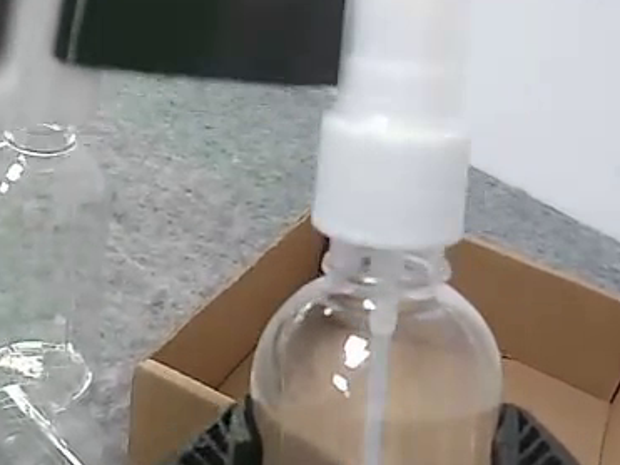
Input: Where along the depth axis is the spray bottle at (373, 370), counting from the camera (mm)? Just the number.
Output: 110
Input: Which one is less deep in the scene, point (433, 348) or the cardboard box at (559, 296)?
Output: point (433, 348)
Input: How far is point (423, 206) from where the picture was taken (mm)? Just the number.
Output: 103
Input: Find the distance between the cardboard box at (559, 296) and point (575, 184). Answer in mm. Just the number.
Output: 213
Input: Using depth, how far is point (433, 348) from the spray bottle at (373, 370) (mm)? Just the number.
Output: 10
